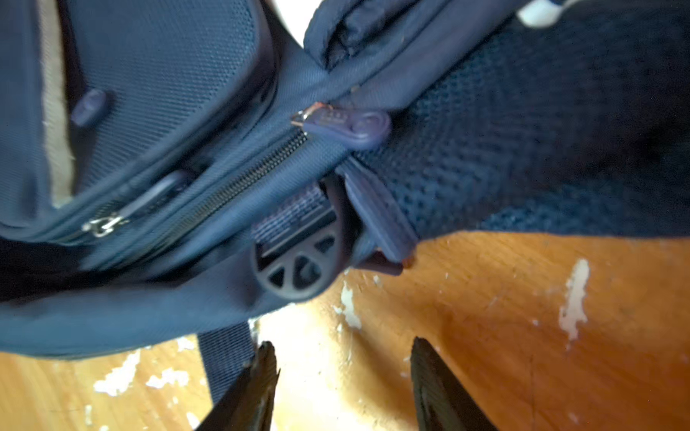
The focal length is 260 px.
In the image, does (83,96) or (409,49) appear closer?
(409,49)

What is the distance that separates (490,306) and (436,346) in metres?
0.03

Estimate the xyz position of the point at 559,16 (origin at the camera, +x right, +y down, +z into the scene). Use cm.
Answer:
(5.7, -5.0, 6.7)

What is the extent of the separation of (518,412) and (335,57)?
0.14 meters

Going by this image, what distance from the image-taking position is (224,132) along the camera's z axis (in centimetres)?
9.6

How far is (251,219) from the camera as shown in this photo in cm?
9.2

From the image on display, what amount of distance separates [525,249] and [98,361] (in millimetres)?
255

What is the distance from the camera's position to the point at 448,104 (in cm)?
7.2

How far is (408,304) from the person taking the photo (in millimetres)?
118

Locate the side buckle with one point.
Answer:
(299, 262)

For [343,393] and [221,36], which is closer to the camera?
[221,36]

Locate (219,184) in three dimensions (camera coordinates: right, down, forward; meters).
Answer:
(-0.046, -0.011, 0.095)

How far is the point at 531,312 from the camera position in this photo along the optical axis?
0.340ft

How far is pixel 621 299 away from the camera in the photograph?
9.6 cm

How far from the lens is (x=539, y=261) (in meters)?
0.10

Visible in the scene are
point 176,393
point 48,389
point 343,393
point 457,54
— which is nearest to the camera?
point 457,54

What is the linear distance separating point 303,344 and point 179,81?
0.12 metres

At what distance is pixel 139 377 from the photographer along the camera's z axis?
0.16 metres
